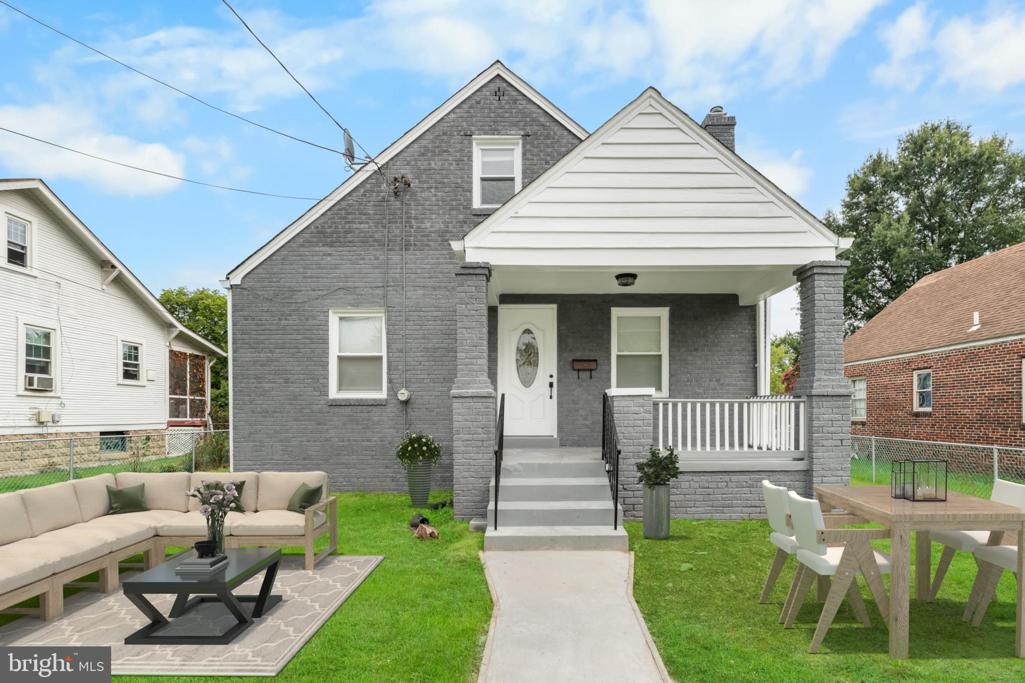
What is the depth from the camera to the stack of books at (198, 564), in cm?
448.8
